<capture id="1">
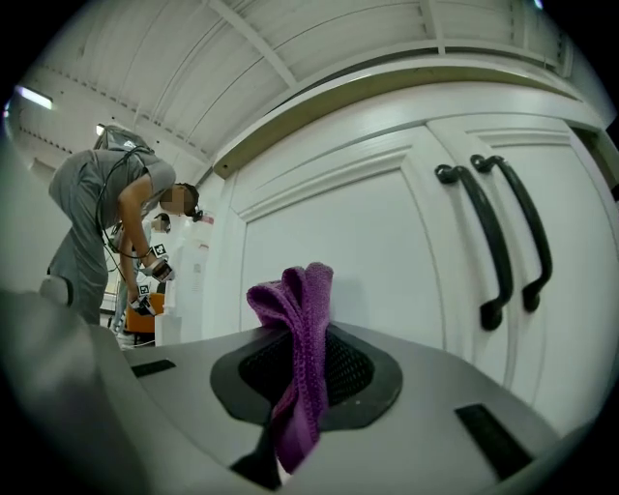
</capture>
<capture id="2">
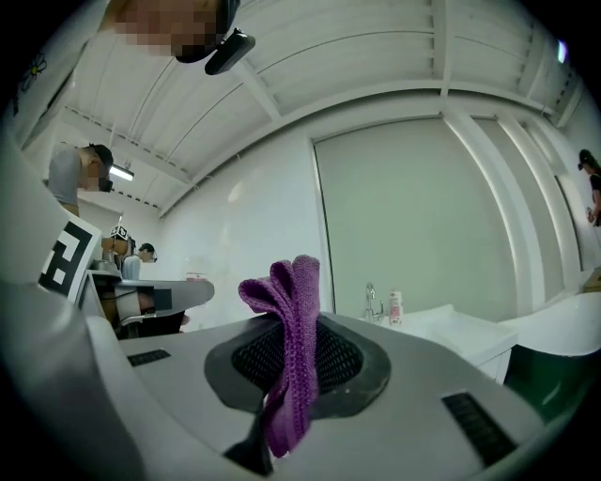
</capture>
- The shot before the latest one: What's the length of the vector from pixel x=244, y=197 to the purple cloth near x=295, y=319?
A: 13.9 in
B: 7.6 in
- B
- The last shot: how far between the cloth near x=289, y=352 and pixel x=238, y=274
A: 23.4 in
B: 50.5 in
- B
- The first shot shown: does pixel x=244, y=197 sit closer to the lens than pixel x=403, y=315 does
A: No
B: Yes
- A
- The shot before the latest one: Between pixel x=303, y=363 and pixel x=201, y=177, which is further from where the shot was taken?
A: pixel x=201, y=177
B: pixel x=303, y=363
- A
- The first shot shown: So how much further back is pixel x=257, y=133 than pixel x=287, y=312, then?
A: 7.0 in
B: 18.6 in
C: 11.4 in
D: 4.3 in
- D
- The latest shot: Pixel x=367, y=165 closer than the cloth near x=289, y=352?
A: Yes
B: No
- B
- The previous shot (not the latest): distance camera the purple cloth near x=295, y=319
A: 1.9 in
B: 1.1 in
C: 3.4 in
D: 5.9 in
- C
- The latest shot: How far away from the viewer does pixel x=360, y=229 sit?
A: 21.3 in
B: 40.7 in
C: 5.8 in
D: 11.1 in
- B
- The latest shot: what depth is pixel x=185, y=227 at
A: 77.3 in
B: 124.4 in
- A
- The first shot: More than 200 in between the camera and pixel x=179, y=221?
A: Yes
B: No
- B
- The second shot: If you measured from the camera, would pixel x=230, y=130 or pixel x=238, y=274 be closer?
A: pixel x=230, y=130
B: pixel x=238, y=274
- B
